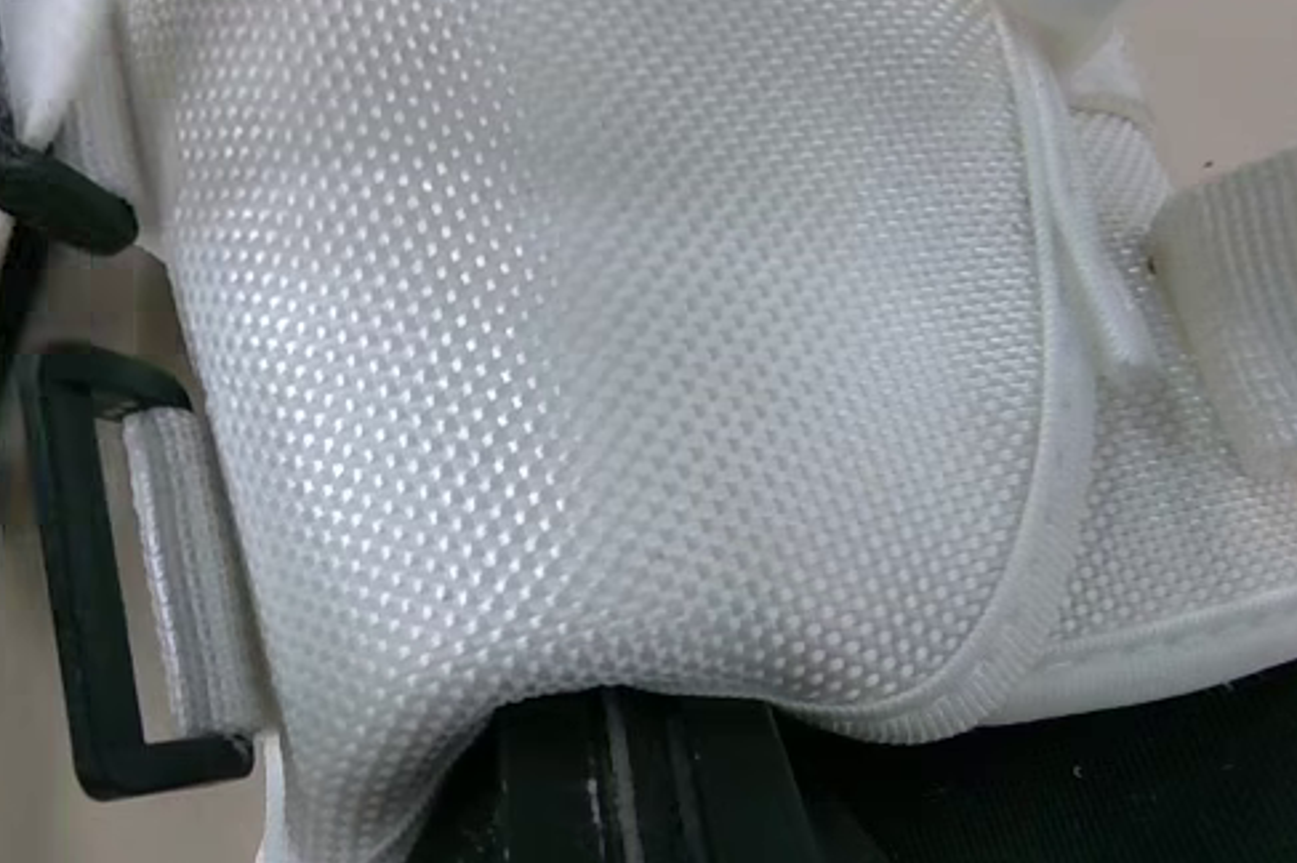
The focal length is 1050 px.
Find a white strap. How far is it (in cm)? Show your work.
Pixel: (1258, 246)
Edges: (1259, 163), (1259, 472)
Apparent span = 472 - 163 = 309 px
True span ≈ 2.8 cm
Depth = focal length × true span / apparent span = 1050 × 2.8 / 309 = 9.5 cm
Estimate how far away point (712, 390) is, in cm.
7.2
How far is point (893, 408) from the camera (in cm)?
7.7
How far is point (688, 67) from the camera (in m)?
0.083
